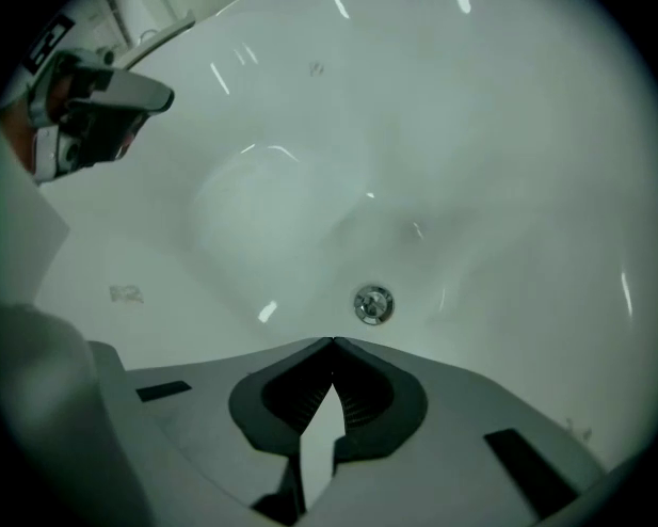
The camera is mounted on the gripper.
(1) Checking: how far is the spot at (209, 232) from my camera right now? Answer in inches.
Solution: Looks like 17.5 in.
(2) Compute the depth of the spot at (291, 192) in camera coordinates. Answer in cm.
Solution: Around 41.8 cm.
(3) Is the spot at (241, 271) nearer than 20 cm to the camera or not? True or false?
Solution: False.
